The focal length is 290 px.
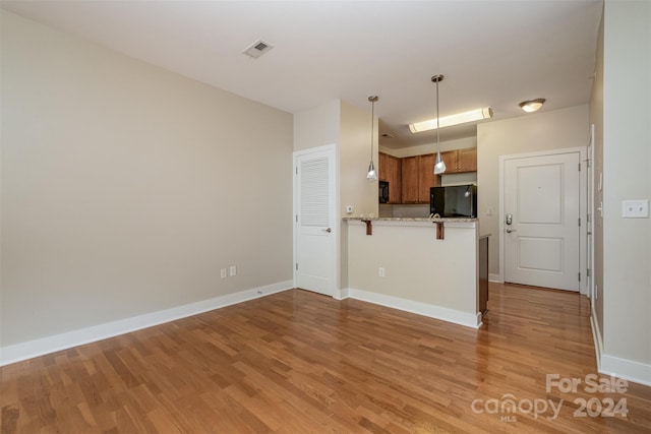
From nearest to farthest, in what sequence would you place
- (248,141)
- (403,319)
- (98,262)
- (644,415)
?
(644,415)
(98,262)
(403,319)
(248,141)

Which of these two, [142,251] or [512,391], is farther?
[142,251]

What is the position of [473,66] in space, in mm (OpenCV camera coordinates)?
(1532, -1558, 3020)

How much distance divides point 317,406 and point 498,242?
4.21m

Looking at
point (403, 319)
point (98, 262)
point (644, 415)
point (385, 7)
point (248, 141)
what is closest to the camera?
point (644, 415)

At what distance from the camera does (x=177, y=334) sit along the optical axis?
276 centimetres

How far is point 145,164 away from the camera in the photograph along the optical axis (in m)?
2.97

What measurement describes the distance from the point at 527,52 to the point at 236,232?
3668 millimetres

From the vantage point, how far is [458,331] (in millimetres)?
2811

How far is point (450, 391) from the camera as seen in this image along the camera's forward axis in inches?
73.1

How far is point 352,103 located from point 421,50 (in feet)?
4.64

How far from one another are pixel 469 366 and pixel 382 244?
174 cm

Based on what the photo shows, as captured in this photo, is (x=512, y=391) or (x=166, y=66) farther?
(x=166, y=66)

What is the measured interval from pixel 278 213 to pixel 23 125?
8.82ft

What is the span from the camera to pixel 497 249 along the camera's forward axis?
187 inches

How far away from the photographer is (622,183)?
6.39 feet

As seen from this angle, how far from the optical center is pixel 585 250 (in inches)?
160

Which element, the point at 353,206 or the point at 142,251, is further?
the point at 353,206

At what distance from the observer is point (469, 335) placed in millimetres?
2717

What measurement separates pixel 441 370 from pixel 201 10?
321 centimetres

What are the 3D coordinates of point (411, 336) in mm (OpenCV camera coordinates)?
(794, 1109, 2695)

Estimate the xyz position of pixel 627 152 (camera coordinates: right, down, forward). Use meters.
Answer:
(1.99, -0.42, 1.93)

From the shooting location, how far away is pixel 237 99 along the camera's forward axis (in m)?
3.77
